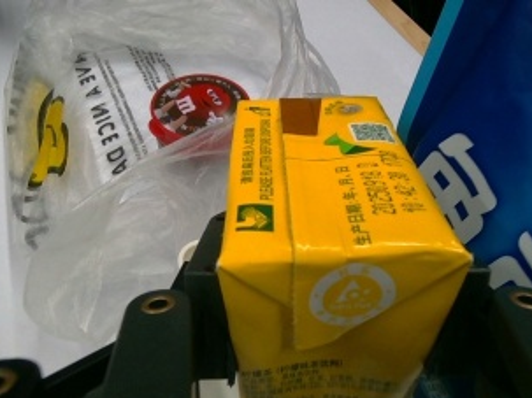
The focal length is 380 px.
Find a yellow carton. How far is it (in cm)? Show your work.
Pixel: (345, 260)
Edge pixels: (220, 259), (469, 259)
Size in pixels = 469 - 220 = 249 px
Actual size: about 4.2 cm
Depth = focal length * actual size / size in pixels = 380 * 4.2 / 249 = 6.4 cm
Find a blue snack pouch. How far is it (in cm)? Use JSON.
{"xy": [527, 128], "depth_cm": 10.4}
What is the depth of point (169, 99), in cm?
24.5
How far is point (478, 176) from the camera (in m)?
0.117
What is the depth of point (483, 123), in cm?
11.6
